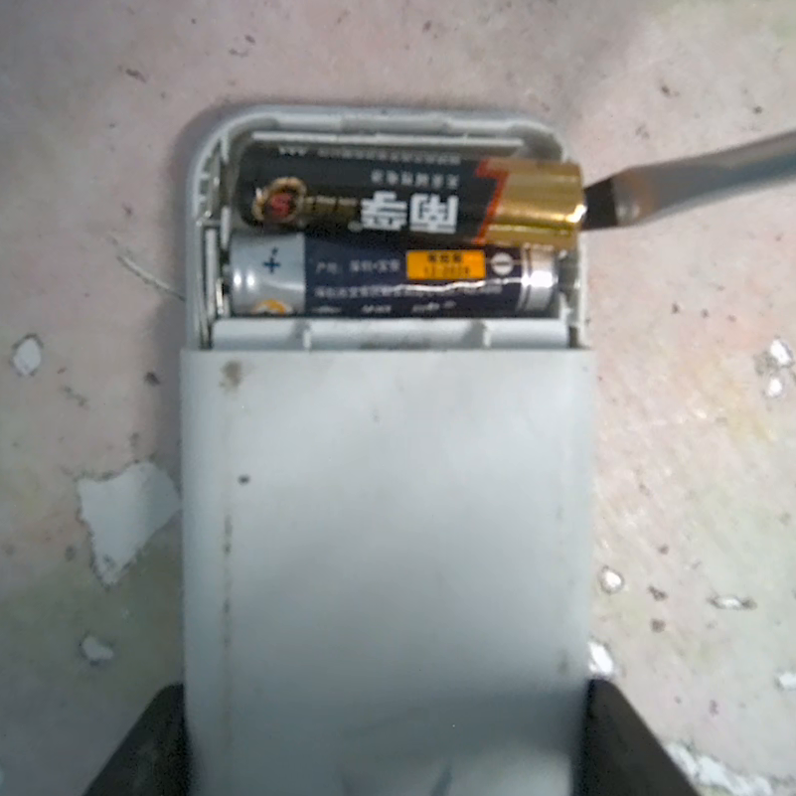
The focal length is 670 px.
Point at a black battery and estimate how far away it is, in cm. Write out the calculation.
Location: (291, 272)
Endpoints: (227, 273), (556, 276)
Span in pixels = √((556 − 227)² + (276 − 273)²) = 329 px
Physical span ≈ 4.3 cm
Depth = focal length × physical span ÷ span in pixels = 670 × 4.3 ÷ 329 = 8.8 cm
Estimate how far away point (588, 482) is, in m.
0.089
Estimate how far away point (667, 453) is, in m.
0.103
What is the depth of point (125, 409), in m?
0.095
